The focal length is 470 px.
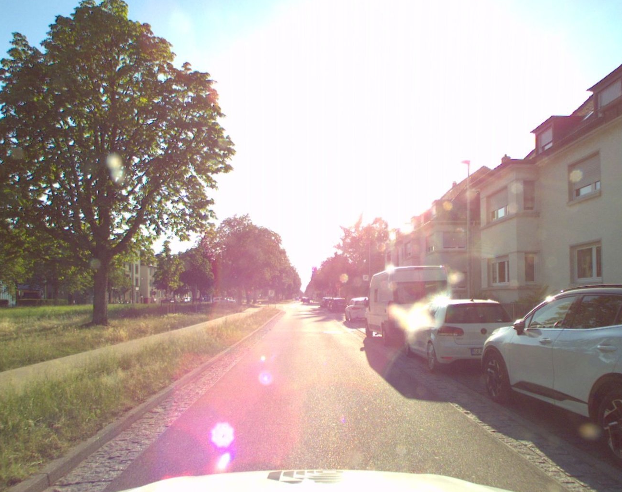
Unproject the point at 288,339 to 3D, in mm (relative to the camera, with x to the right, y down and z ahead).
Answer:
(-827, 3358, 16644)

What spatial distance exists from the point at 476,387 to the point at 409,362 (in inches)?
126

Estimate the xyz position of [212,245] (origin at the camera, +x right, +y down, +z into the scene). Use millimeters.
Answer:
(-12220, -5, 57261)

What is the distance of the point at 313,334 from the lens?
18.3m

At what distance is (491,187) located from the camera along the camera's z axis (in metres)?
23.3

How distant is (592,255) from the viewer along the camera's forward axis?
17.4 m

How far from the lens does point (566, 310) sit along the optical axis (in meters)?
5.29

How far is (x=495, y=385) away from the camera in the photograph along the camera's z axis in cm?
670

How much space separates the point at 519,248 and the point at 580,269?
268cm

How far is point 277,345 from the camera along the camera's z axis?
47.4 ft

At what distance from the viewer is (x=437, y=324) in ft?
30.5

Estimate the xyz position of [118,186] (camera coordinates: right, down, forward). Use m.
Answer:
(-6.11, -1.81, 14.87)

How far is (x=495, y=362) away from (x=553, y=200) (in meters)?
15.0

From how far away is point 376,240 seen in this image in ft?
220

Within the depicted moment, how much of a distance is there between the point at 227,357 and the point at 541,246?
14912 millimetres

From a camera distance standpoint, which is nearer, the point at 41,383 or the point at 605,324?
the point at 605,324

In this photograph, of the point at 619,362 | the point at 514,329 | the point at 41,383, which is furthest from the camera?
the point at 514,329

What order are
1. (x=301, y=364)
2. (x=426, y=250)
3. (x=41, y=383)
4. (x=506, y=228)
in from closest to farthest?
(x=41, y=383), (x=301, y=364), (x=506, y=228), (x=426, y=250)

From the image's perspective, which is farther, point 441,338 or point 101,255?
point 101,255

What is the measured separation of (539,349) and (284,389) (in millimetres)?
3687

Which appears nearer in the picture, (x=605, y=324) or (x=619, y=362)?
(x=619, y=362)

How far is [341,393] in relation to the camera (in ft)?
22.2

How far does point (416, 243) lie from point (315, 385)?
3477 centimetres
